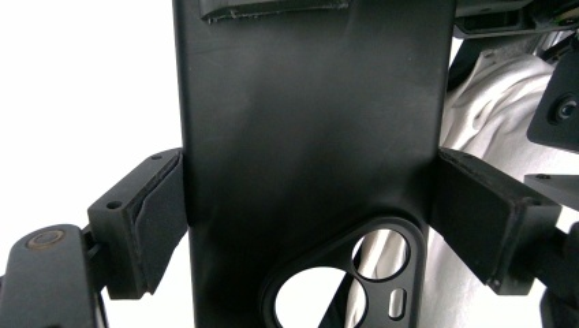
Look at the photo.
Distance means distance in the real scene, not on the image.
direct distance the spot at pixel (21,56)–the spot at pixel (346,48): 14.6 cm
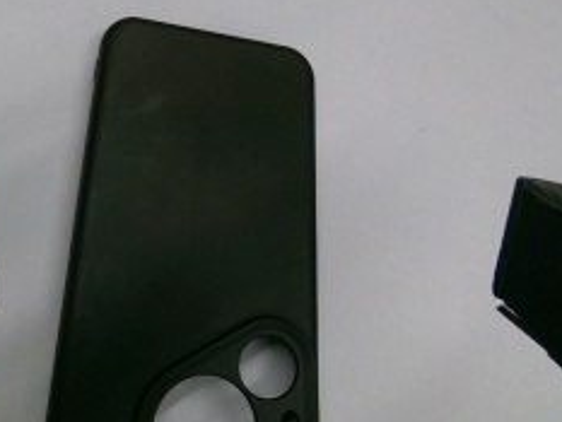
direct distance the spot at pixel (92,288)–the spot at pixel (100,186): 3.1 cm
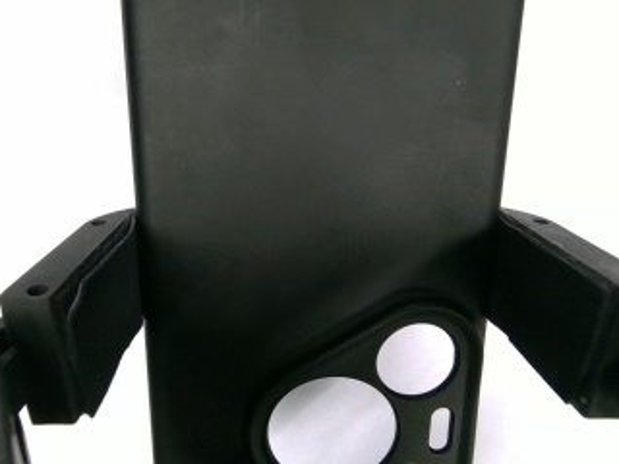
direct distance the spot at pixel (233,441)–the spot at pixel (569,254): 7.8 cm
